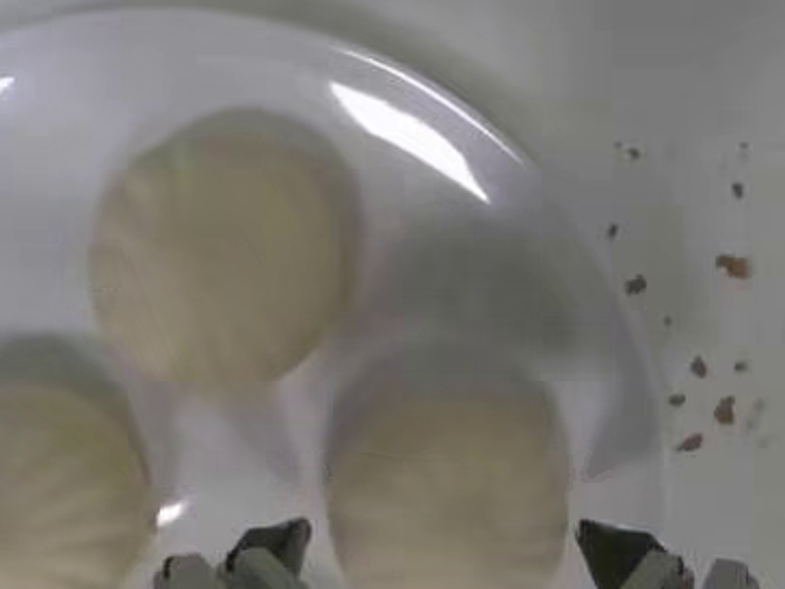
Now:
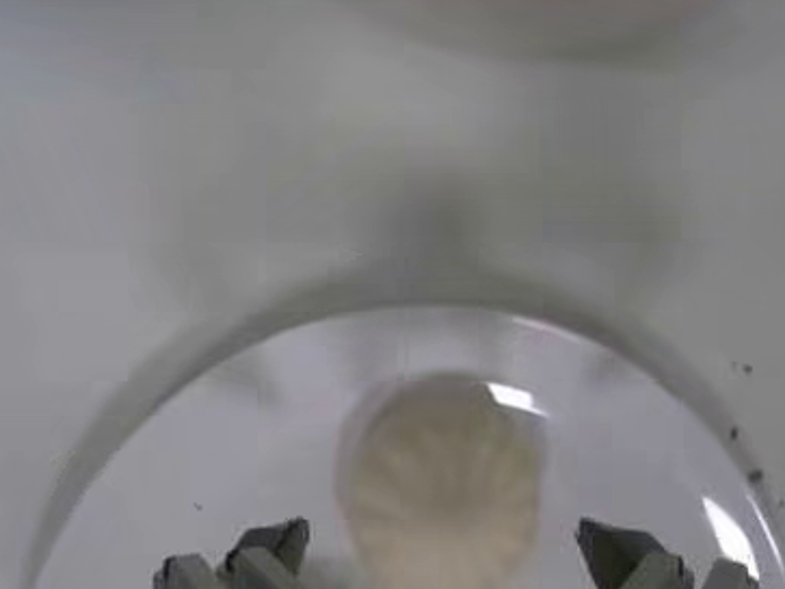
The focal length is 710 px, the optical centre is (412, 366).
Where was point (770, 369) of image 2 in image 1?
[664, 156]
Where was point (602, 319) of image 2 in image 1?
[454, 77]
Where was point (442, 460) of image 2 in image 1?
[239, 232]
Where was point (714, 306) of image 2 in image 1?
[598, 73]
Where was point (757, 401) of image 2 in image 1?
[645, 194]
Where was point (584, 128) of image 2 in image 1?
out of view
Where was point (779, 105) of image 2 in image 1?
out of view
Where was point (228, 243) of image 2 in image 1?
out of view
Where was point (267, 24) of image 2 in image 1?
out of view
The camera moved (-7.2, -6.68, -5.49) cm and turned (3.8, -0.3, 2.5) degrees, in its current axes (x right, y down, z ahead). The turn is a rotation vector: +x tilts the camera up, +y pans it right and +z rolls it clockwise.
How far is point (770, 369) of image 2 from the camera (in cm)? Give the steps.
Match in image 1: (664, 156)
Lens distortion: small
With the camera's turn undone = (664, 156) rotated by (-3.8, 0.3, -2.5) degrees = (655, 195)
Shift in y = 195 - 369 = -174 px
Pixels from centre = 195 - 366 = -171 px
Depth = (focal length * move down - pixels from centre * move ahead) / shift = (710 * (-6.68) - (-171) * (-5.49)) / (-174) = (-4742.8 - 938.79) / (-174) = -5681.59 / (-174) = 32.7 cm
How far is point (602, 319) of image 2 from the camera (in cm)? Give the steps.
Match in image 1: (454, 77)
Lens distortion: small
With the camera's turn undone = (454, 77) rotated by (-3.8, 0.3, -2.5) degrees = (445, 129)
Shift in y = 129 - 319 = -190 px
Pixels from centre = 129 - 366 = -237 px
Depth = (focal length * move down - pixels from centre * move ahead) / shift = (710 * (-6.68) - (-237) * (-5.49)) / (-190) = (-4742.8 - 1301.13) / (-190) = -6043.93 / (-190) = 31.8 cm
